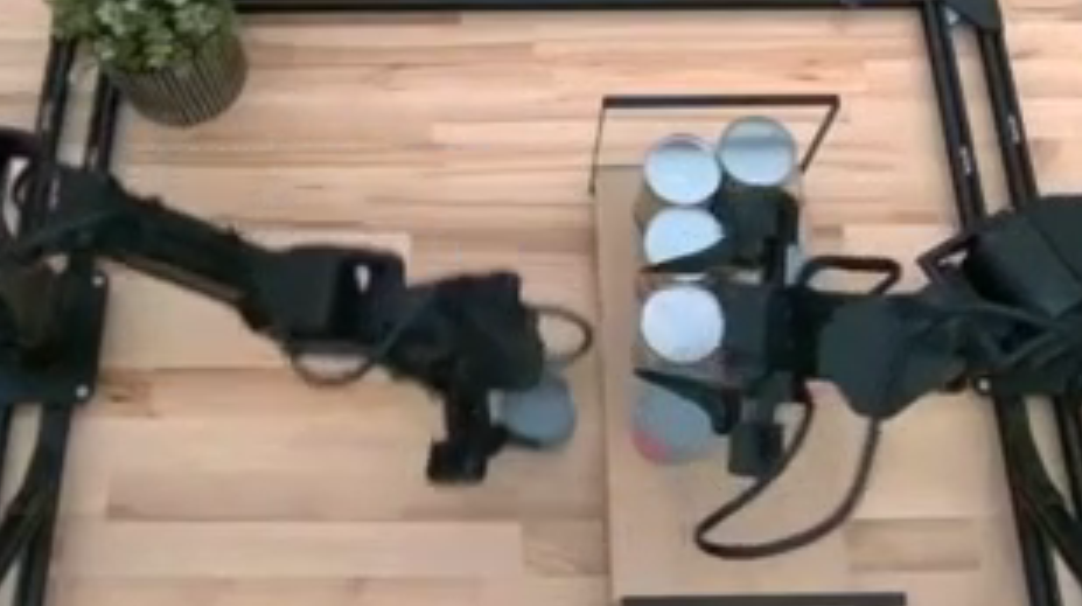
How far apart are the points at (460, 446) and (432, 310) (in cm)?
14.4
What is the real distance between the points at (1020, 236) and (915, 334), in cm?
10.4
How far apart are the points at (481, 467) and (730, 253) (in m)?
0.283
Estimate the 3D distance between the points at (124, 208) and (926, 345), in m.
0.481
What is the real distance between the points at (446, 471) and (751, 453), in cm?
27.6
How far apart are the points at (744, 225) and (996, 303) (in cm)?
15.4
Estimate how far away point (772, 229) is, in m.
0.700
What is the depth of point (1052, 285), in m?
0.614
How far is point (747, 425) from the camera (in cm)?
68.2
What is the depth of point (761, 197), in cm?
70.3
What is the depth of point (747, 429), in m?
0.682
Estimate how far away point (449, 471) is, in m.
0.860
